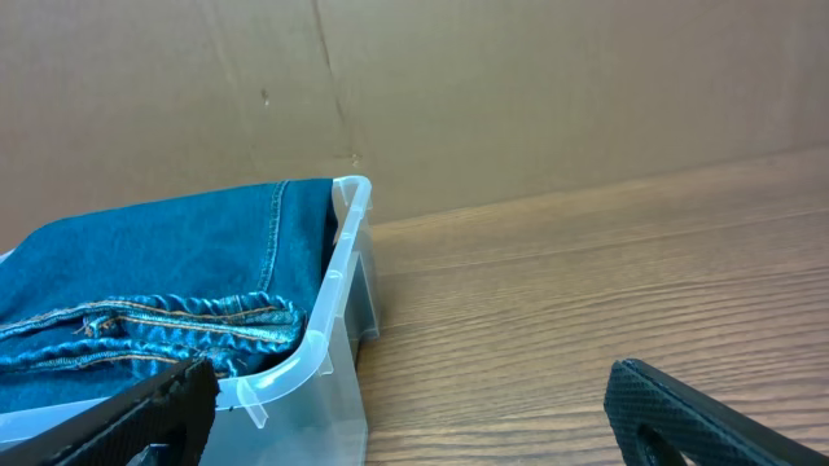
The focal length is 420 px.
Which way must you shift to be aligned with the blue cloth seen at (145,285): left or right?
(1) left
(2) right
(1) left
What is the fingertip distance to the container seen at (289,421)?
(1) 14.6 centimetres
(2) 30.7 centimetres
(1) 14.6 centimetres
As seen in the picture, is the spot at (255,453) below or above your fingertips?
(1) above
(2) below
(2) below
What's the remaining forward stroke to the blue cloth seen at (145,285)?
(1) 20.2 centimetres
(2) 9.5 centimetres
(1) 20.2 centimetres
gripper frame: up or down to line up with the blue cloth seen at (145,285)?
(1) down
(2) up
(1) down
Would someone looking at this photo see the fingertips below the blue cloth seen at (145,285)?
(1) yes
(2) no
(1) yes
